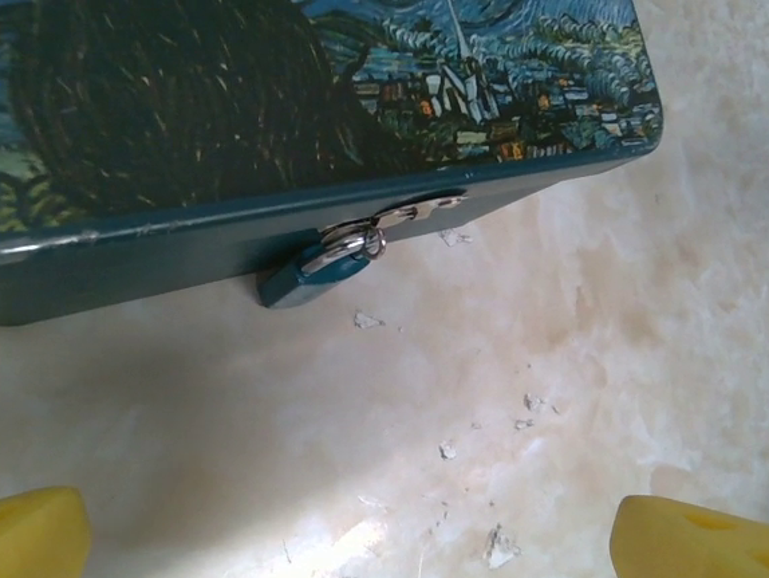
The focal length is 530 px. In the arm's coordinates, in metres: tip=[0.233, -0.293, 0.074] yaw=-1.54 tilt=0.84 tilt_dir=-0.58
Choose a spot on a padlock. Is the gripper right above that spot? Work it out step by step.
Padlock: pixel (318, 272)
Where the gripper would land: (231, 488)
Gap right in the picture ≈ 0.008 m
Gap up in the picture ≈ 0.054 m
Picture right, in the arm's axes = (cos(yaw), sin(yaw)) = (cos(-1.54), sin(-1.54)) = (0.031, -1.000)
Picture up, in the arm's axes = (-sin(yaw), cos(yaw)) = (1.000, 0.031)
Move = gap right × picture right + gap up × picture up = 0.008 × (0.031, -1.000) + 0.054 × (1.000, 0.031) = (0.054, -0.006) m
Target = tip + move = (0.233, -0.293) + (0.054, -0.006) = (0.287, -0.299) m
Distance to move = √(0.054² + (-0.006)²) = 0.054 m
Lined up (within 0.02 m)? 0.054 ≥ 0.02, so no
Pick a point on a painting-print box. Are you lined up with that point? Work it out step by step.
Painting-print box: pixel (194, 121)
Where the gripper would land: (231, 488)
Gap right in the picture ≈ -0.036 m
Gap up in the picture ≈ 0.057 m
Picture right, in the arm's axes = (cos(yaw), sin(yaw)) = (cos(-1.54), sin(-1.54)) = (0.031, -1.000)
Picture up, in the arm's axes = (-sin(yaw), cos(yaw)) = (1.000, 0.031)
Move = gap right × picture right + gap up × picture up = -0.036 × (0.031, -1.000) + 0.057 × (1.000, 0.031) = (0.056, 0.038) m
Target = tip + move = (0.233, -0.293) + (0.056, 0.038) = (0.289, -0.255) m
Distance to move = √(0.056² + 0.038²) = 0.068 m
Lined up (within 0.02 m)? 0.068 ≥ 0.02, so no
